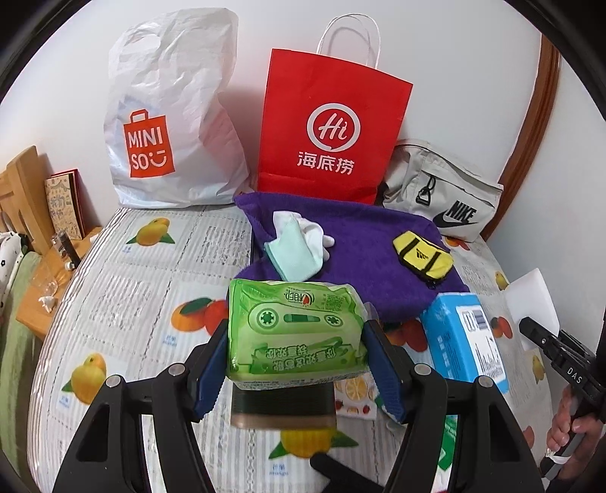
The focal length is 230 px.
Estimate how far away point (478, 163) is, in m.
0.476
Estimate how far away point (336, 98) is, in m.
0.287
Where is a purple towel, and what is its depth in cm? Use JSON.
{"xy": [364, 243], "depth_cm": 37.8}
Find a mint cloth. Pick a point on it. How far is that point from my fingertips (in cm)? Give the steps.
Where the fingertips would meet: pixel (298, 324), depth ~ 13.1 cm
Mint cloth: pixel (292, 252), depth ~ 28.8 cm
Forward = object depth - fingertip depth = 28.8 - 13.1 = 15.7 cm
Right of the fingertips ~ -0.8 cm
Down from the fingertips ~ -4.8 cm
Total distance = sqrt(forward**2 + right**2 + down**2) = sqrt(15.7**2 + (-0.8)**2 + (-4.8)**2) = 16.4 cm
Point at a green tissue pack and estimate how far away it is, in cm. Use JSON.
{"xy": [294, 330], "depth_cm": 9.7}
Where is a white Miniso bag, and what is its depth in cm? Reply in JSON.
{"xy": [171, 125], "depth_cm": 22.8}
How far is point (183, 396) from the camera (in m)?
0.061
